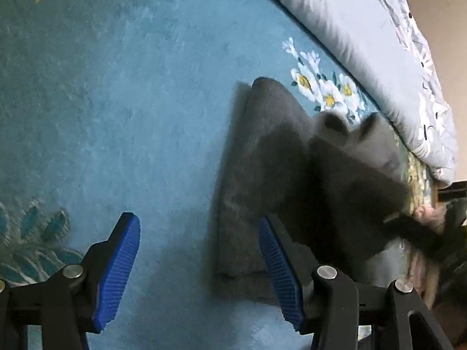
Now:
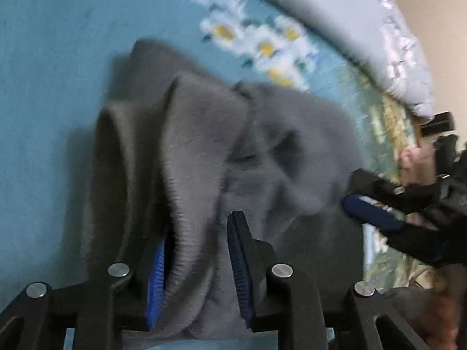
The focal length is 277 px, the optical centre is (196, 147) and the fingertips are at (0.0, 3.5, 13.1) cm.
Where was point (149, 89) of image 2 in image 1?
[270, 114]
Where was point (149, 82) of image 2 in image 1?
[270, 109]
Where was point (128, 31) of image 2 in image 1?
[248, 67]
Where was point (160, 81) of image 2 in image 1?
[277, 110]
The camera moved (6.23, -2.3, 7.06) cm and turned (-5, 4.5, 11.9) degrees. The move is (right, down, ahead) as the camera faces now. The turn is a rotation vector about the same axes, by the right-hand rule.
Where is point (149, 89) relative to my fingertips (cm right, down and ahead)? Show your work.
In image 1: (270, 114)
Lens distortion: small
Corrected for the turn = (270, 114) rotated by (5, -4.5, -11.9) degrees = (237, 78)
Shift in x = 237 - 149 = 88 px
Pixels from centre = 237 - 196 = 41 px
Depth = (focal length · move right - pixels from centre · move ahead) / shift = (277 · 6.23 - 41 · 7.06) / 88 = (1725.71 - 289.46) / 88 = 1436.25 / 88 = 16.3 cm
Right of the camera = (x - centre x) · depth / focal length = (149 - 196) · 16.3 / 277 = -2.8 cm
Down from the camera = (y - centre y) · depth / focal length = (89 - 147) · 16.3 / 277 = -3.4 cm
Offset = (right, down, depth) - fingertips = (-2.8, -3.4, 16.3) - (0.0, 3.5, 13.1) = (-2.8, -6.9, 3.2) cm
Between the fingers? no
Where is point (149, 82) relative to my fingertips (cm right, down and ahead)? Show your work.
In image 1: (270, 109)
Lens distortion: small
Corrected for the turn = (270, 109) rotated by (5, -4.5, -11.9) degrees = (237, 73)
Shift in x = 237 - 149 = 88 px
Pixels from centre = 237 - 196 = 41 px
Depth = (focal length · move right - pixels from centre · move ahead) / shift = (277 · 6.23 - 41 · 7.06) / 88 = (1725.71 - 289.46) / 88 = 1436.25 / 88 = 16.3 cm
Right of the camera = (x - centre x) · depth / focal length = (149 - 196) · 16.3 / 277 = -2.8 cm
Down from the camera = (y - centre y) · depth / focal length = (82 - 147) · 16.3 / 277 = -3.8 cm
Offset = (right, down, depth) - fingertips = (-2.8, -3.8, 16.3) - (0.0, 3.5, 13.1) = (-2.8, -7.3, 3.2) cm
Between the fingers? no
